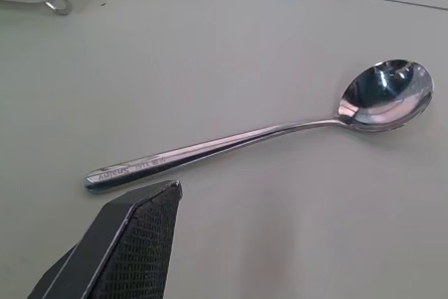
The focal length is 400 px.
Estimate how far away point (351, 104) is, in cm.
20.3
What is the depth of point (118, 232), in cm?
6.9
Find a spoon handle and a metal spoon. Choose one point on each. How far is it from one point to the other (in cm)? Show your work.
Spoon handle: at (114, 176), depth ≈ 16.9 cm
Metal spoon: at (391, 92), depth ≈ 20.1 cm
Offset across the image ≈ 13.6 cm
Depth offset = 20.1 - 16.9 = 3.2 cm
Straight-line distance = √(offset across the image² + depth offset²) = √(13.6² + 3.2²) = 14.0 cm
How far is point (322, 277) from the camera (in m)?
0.156
